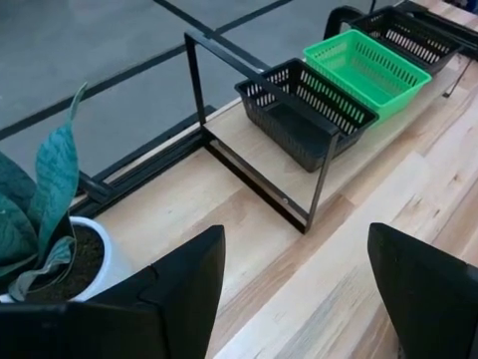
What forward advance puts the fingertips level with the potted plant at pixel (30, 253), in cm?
11.9 centimeters
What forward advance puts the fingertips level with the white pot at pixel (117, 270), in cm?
17.2 centimeters
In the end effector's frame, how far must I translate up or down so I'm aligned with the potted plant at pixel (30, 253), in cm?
down by 8.2 centimeters
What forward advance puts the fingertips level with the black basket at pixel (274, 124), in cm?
31.3 centimeters
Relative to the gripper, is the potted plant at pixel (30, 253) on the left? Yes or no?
yes
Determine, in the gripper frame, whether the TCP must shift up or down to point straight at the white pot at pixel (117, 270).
down
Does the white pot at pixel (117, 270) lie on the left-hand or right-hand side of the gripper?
left
